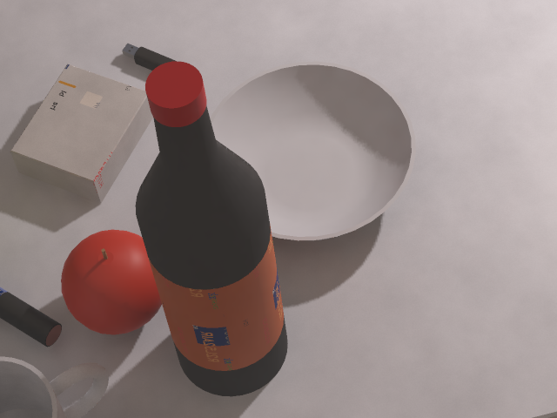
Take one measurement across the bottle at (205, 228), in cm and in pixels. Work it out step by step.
Actual span ~ 7.3 cm
Opposite edges: (145, 246), (267, 210)
Span in pixels = sqrt((267 - 145)**2 + (246 - 210)**2) = 127 px
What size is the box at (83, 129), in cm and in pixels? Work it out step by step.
Actual span ~ 9.0 cm
Opposite edges: (51, 184), (114, 80)
Span in pixels = sqrt((114 - 51)**2 + (184 - 80)**2) = 122 px
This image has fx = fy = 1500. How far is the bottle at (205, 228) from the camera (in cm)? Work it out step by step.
Distance = focal length * actual span / span in pixels = 1500 * 7.3 / 127 = 86.2 cm
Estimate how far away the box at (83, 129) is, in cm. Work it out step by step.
Distance = focal length * actual span / span in pixels = 1500 * 9.0 / 122 = 110.7 cm
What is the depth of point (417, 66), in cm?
114.1
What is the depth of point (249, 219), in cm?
85.2
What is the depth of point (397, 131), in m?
1.081
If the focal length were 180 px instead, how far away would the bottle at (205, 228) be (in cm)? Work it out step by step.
Distance = focal length * actual span / span in pixels = 180 * 7.3 / 127 = 10.3 cm
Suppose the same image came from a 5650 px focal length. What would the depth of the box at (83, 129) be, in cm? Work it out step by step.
Distance = focal length * actual span / span in pixels = 5650 * 9.0 / 122 = 416.8 cm
